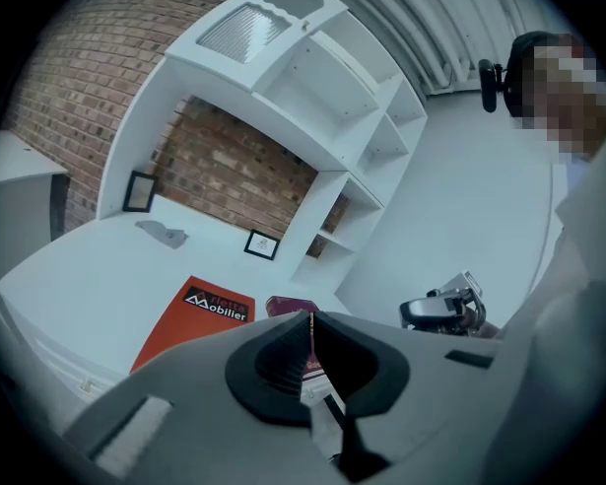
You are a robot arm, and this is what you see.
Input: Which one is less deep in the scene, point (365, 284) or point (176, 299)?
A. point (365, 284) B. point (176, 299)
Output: B
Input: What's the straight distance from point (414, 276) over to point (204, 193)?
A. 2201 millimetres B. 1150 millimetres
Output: B
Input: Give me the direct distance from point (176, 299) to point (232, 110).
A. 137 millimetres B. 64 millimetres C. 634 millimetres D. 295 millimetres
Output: C
